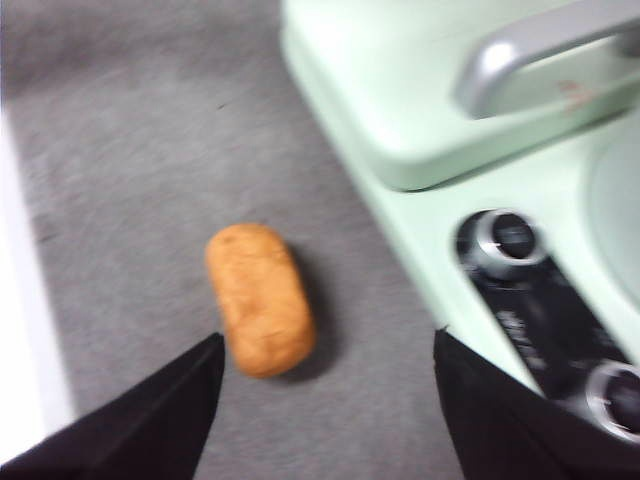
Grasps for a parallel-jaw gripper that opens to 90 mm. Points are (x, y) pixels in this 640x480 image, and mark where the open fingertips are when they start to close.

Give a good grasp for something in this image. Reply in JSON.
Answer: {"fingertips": [[208, 322], [317, 282]]}

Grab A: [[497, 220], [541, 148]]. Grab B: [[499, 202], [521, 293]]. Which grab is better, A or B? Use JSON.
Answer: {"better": "B", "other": "finger_hits_object"}

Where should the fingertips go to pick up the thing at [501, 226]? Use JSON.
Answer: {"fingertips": [[449, 251], [552, 244]]}

